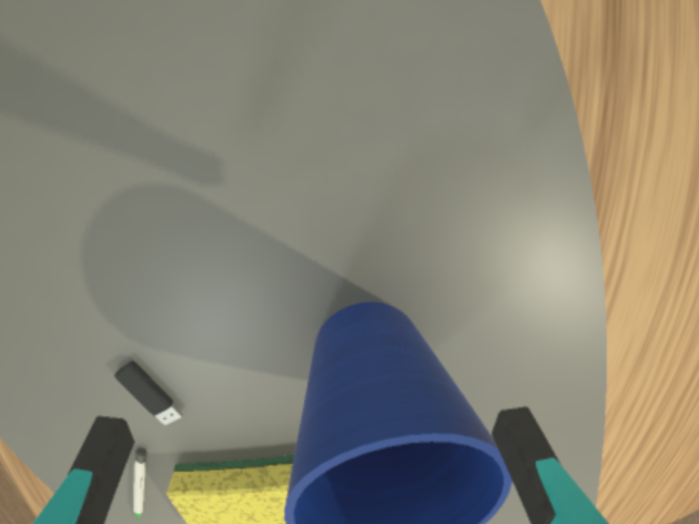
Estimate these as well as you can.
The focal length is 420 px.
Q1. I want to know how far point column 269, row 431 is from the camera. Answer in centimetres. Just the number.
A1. 22.0

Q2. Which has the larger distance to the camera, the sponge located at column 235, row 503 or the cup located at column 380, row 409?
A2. sponge

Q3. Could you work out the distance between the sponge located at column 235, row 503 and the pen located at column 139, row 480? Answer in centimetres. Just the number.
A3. 7.3

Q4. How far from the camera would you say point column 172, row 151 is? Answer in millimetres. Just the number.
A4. 159

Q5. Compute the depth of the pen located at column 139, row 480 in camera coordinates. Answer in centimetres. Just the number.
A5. 22.3

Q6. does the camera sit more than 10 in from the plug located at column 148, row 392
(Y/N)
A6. N

